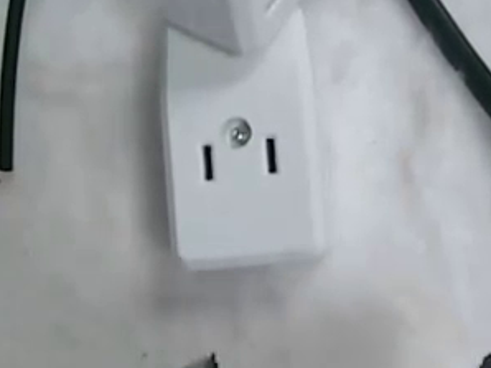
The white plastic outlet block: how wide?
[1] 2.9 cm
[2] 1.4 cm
1

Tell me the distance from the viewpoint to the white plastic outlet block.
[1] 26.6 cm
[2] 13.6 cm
2

